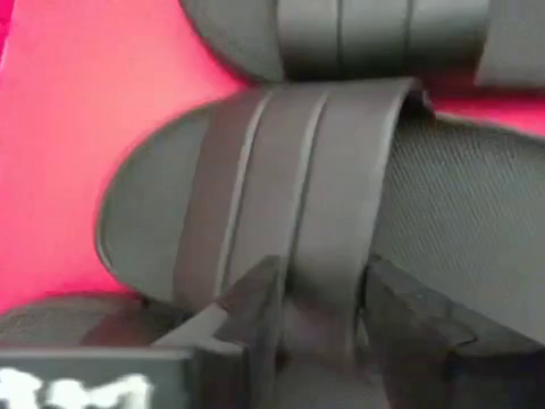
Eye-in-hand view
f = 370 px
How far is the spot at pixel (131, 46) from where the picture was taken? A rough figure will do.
In camera coordinates, the spot at pixel (131, 46) has a depth of 20cm.

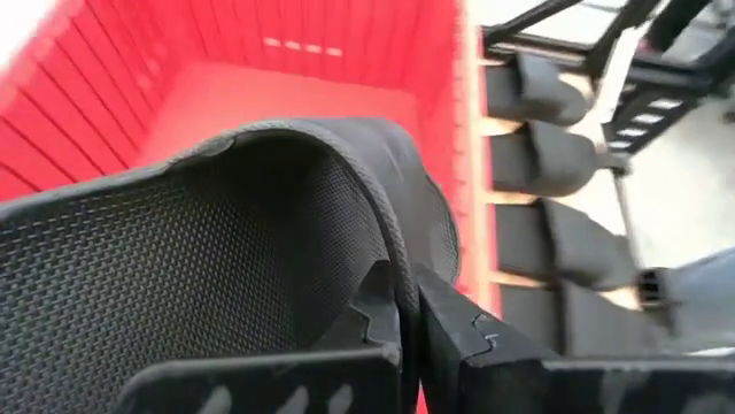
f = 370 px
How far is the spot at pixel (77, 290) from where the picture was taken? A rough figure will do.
In camera coordinates, the spot at pixel (77, 290) has a depth of 11cm.

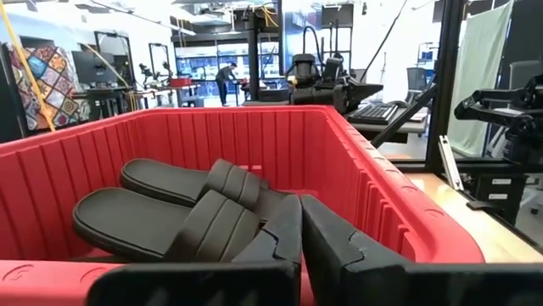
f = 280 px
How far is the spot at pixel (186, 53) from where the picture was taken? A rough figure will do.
In camera coordinates, the spot at pixel (186, 53) has a depth of 644cm.

